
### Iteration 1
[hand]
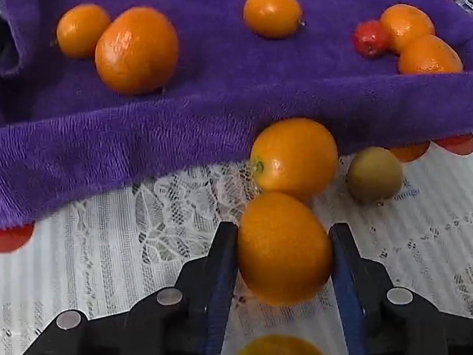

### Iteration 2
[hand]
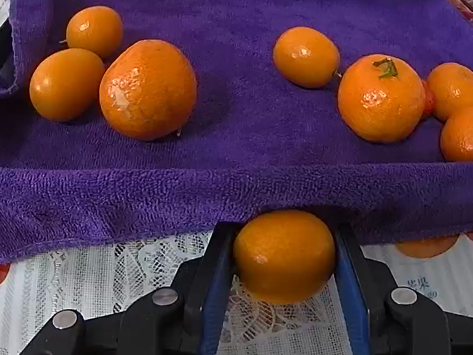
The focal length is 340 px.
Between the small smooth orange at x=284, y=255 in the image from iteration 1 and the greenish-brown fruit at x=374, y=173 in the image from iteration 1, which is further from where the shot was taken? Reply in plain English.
The more distant is the greenish-brown fruit.

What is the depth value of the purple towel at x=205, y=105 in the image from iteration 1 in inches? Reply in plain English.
It's roughly 4.8 inches from the lens.

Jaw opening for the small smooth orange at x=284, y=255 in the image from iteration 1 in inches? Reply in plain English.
Just about 1.2 inches.

